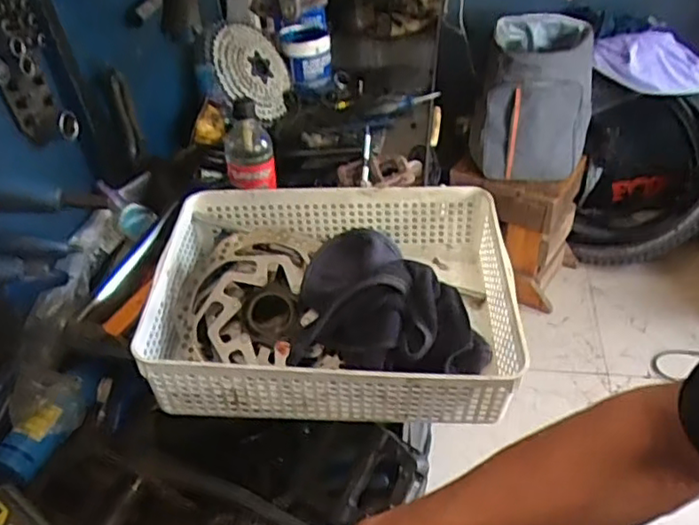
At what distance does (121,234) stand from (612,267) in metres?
1.567

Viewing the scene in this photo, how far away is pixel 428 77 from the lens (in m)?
1.214

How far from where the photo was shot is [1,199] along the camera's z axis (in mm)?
470

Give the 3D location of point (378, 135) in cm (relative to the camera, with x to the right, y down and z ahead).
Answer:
(4.9, -21.6, 106.9)

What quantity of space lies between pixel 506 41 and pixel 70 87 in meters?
1.292

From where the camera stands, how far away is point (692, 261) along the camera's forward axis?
1.838 m

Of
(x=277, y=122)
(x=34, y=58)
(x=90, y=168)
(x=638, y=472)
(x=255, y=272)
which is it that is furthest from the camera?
(x=277, y=122)

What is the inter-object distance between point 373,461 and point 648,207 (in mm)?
1747

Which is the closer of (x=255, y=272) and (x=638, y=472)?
(x=638, y=472)

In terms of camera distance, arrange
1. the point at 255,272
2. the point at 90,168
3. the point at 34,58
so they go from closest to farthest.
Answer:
the point at 255,272 → the point at 34,58 → the point at 90,168

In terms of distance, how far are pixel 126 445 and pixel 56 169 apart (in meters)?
0.328

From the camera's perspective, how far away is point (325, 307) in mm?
569

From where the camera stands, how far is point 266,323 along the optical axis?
0.621 m

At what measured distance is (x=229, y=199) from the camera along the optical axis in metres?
0.684

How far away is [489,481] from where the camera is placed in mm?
419

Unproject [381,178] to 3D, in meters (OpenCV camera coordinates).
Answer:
(0.046, -0.120, 0.900)

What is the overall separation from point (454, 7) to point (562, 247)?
30.11 inches

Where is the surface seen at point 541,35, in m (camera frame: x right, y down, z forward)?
(0.496, -0.585, 1.630)

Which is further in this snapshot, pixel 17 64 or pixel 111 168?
pixel 111 168

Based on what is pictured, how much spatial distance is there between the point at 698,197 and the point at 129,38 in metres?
1.575

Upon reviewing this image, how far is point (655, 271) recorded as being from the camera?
1888 mm

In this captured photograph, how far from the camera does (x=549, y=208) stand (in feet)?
5.499

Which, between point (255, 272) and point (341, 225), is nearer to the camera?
point (255, 272)
